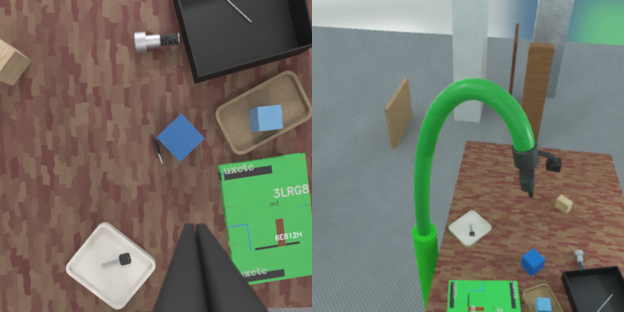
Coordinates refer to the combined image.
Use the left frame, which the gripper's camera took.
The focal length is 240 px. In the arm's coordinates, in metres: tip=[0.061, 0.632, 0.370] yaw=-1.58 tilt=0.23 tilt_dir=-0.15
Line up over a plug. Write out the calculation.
Plug: at (156, 149)
Where the gripper would land: (171, 162)
Offset right in the picture ≈ -0.025 m
Offset up in the picture ≈ 0.025 m
Picture right, in the arm's axes = (cos(yaw), sin(yaw)) = (cos(-1.58), sin(-1.58)) = (-0.009, -1.000)
Picture up, in the arm's axes = (-sin(yaw), cos(yaw)) = (1.000, -0.009)
Move = offset right × picture right + offset up × picture up = -0.025 × (-0.009, -1.000) + 0.025 × (1.000, -0.009) = (0.025, 0.025) m
New position = tip + move = (0.061, 0.632) + (0.025, 0.025) = (0.086, 0.657) m
Distance to move = √(0.025² + 0.025²) = 0.035 m
Lined up before moving (within 0.02 m)? 0.035 ≥ 0.02, so no
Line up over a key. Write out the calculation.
Key: at (120, 260)
Where the gripper would land: (171, 162)
Offset right in the picture ≈ -0.091 m
Offset up in the picture ≈ -0.174 m
Picture right, in the arm's axes = (cos(yaw), sin(yaw)) = (cos(-1.58), sin(-1.58)) = (-0.009, -1.000)
Picture up, in the arm's axes = (-sin(yaw), cos(yaw)) = (1.000, -0.009)
Move = offset right × picture right + offset up × picture up = -0.091 × (-0.009, -1.000) + (-0.174) × (1.000, -0.009) = (-0.173, 0.093) m
New position = tip + move = (0.061, 0.632) + (-0.173, 0.093) = (-0.112, 0.725) m
Distance to move = √((-0.173)² + 0.093²) = 0.196 m
Lined up before moving (within 0.02 m)? 0.196 ≥ 0.02, so no
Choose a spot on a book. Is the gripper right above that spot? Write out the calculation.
Book: at (269, 218)
Where the gripper would land: (171, 162)
Offset right in the picture ≈ 0.171 m
Offset up in the picture ≈ -0.096 m
Picture right, in the arm's axes = (cos(yaw), sin(yaw)) = (cos(-1.58), sin(-1.58)) = (-0.009, -1.000)
Picture up, in the arm's axes = (-sin(yaw), cos(yaw)) = (1.000, -0.009)
Move = offset right × picture right + offset up × picture up = 0.171 × (-0.009, -1.000) + (-0.096) × (1.000, -0.009) = (-0.098, -0.170) m
New position = tip + move = (0.061, 0.632) + (-0.098, -0.170) = (-0.037, 0.462) m
Distance to move = √((-0.098)² + (-0.170)²) = 0.196 m
Lined up (within 0.02 m)? 0.196 ≥ 0.02, so no
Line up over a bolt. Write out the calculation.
Bolt: at (154, 41)
Where the gripper would land: (171, 162)
Offset right in the picture ≈ -0.028 m
Offset up in the picture ≈ 0.201 m
Picture right, in the arm's axes = (cos(yaw), sin(yaw)) = (cos(-1.58), sin(-1.58)) = (-0.009, -1.000)
Picture up, in the arm's axes = (-sin(yaw), cos(yaw)) = (1.000, -0.009)
Move = offset right × picture right + offset up × picture up = -0.028 × (-0.009, -1.000) + 0.201 × (1.000, -0.009) = (0.201, 0.026) m
New position = tip + move = (0.061, 0.632) + (0.201, 0.026) = (0.262, 0.658) m
Distance to move = √(0.201² + 0.026²) = 0.203 m
Lined up before moving (within 0.02 m)? 0.203 ≥ 0.02, so no
